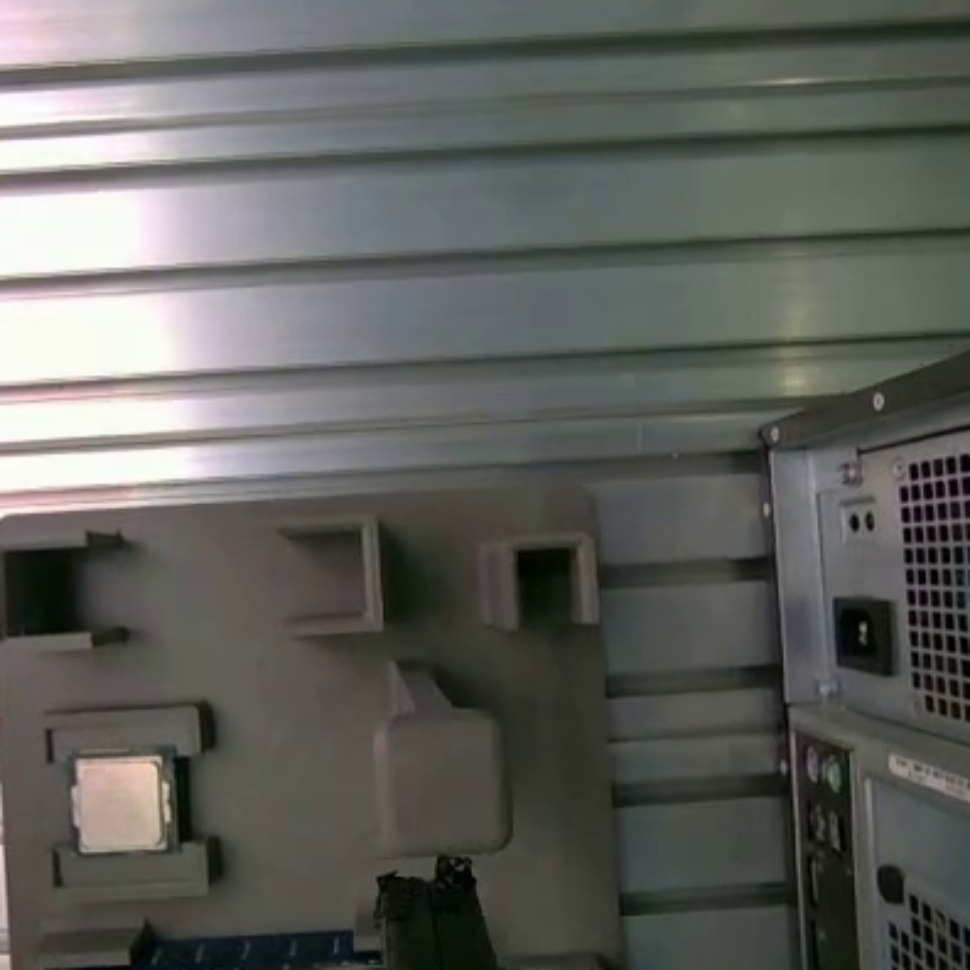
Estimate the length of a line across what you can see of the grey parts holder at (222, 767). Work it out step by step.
Actual span ≈ 21.7 cm
Edge pixels: (3, 788), (606, 752)
Span in pixels = √((606 - 3)² + (788 - 752)²) = 604 px
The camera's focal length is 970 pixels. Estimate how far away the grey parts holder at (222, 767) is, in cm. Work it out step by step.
Depth = focal length × actual span / span in pixels = 970 × 21.7 / 604 = 34.8 cm
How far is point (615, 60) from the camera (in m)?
0.364
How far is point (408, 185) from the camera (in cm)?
36.2
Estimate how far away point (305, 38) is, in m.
0.363
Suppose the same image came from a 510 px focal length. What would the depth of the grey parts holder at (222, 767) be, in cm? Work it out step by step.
Depth = focal length × actual span / span in pixels = 510 × 21.7 / 604 = 18.3 cm
